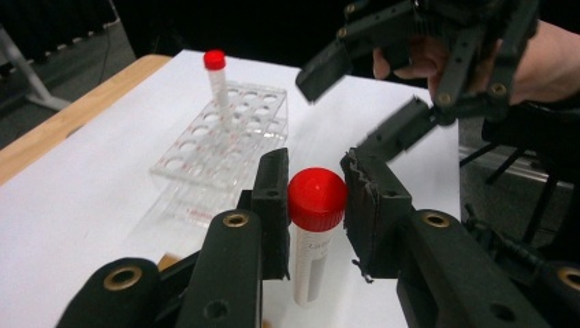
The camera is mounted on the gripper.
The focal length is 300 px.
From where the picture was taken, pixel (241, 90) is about 0.34 m away.
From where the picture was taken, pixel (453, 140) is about 0.38 m away.
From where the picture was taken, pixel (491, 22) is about 0.15 m away.
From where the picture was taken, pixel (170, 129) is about 0.42 m away.
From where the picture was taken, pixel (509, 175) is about 1.18 m away.
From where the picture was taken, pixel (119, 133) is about 0.41 m away.
